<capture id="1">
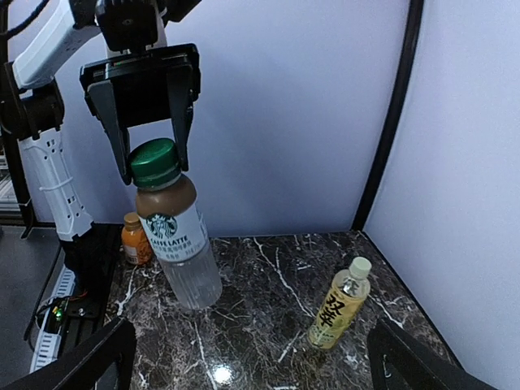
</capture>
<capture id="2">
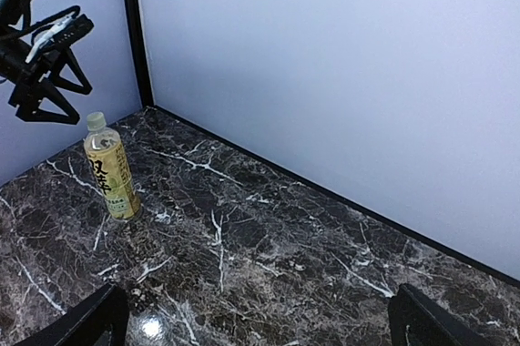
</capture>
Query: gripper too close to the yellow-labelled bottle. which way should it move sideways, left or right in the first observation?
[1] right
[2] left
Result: [2] left
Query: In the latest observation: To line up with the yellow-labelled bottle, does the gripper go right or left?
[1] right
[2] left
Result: [2] left
